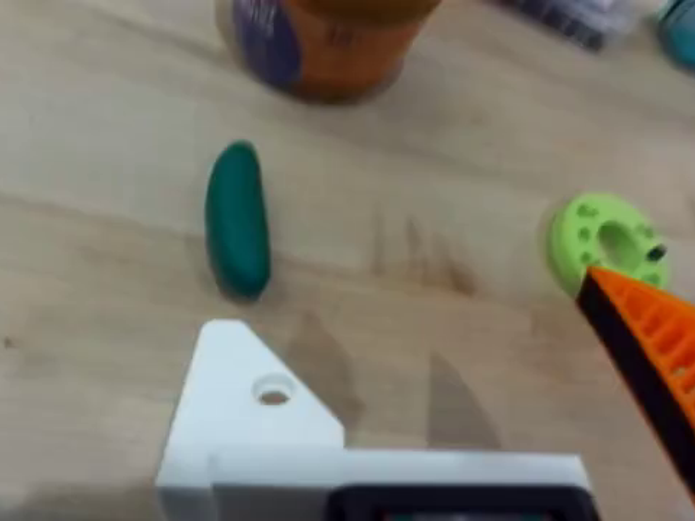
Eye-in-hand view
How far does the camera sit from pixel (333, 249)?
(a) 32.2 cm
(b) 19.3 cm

(a)

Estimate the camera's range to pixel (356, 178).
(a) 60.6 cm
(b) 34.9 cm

(b)

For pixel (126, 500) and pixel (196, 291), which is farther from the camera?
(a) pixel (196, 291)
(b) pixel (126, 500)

(a)

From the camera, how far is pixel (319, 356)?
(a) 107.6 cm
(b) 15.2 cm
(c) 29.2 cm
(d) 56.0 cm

(c)

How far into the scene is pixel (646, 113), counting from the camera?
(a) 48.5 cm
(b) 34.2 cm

(a)

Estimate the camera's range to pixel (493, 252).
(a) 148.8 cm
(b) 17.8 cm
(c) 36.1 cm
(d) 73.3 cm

(c)

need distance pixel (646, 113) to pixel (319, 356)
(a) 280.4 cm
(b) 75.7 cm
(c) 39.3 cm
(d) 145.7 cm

(c)

